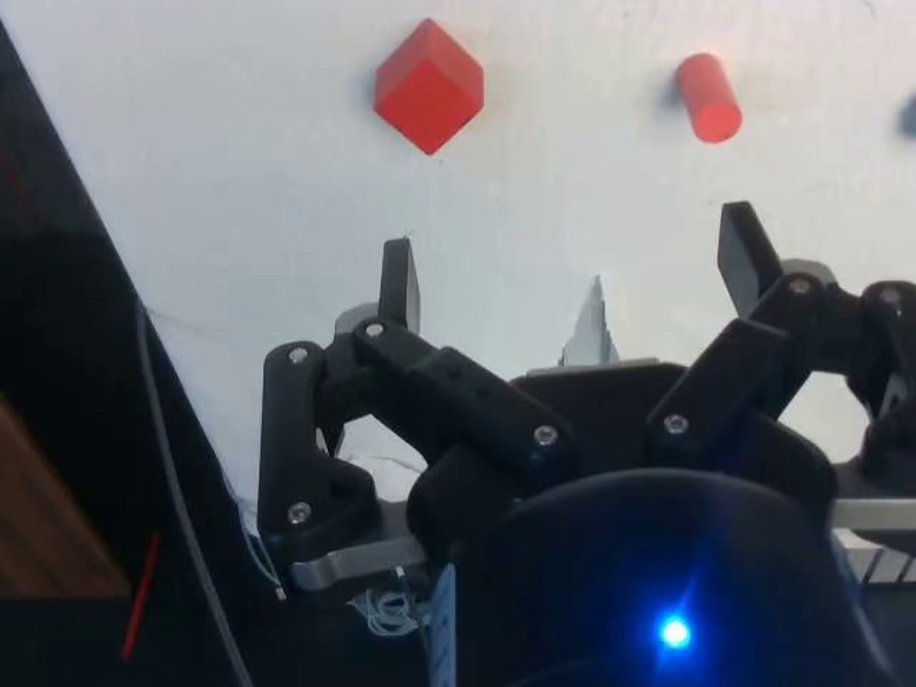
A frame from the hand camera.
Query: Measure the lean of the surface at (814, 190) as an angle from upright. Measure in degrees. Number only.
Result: 90
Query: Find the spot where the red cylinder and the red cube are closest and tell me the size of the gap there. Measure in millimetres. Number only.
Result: 122
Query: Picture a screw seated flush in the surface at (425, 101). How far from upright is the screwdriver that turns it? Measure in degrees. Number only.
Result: 2
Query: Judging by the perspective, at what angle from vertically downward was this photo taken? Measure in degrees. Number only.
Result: 46
